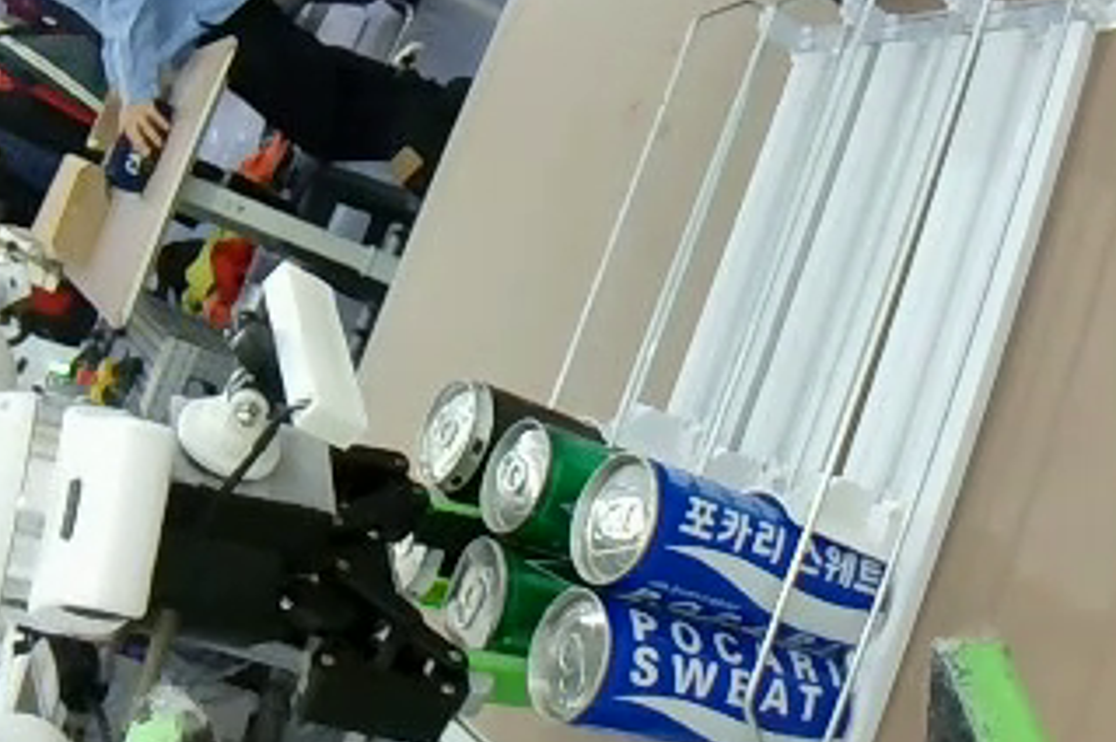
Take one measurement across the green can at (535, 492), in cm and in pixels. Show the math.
Physical size ≈ 5.2 cm
Endpoints: (513, 545), (560, 432)
Size in the image = √((560 − 513)² + (545 − 432)²) = 122 px
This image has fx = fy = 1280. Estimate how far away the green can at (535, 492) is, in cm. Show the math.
Distance from the camera = focal length × physical size ÷ size in the image = 1280 × 5.2 ÷ 122 = 54.6 cm
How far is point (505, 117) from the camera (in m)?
1.05
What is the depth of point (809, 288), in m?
0.65
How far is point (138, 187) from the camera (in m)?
2.43
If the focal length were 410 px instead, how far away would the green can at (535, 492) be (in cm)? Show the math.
Distance from the camera = focal length × physical size ÷ size in the image = 410 × 5.2 ÷ 122 = 17.5 cm
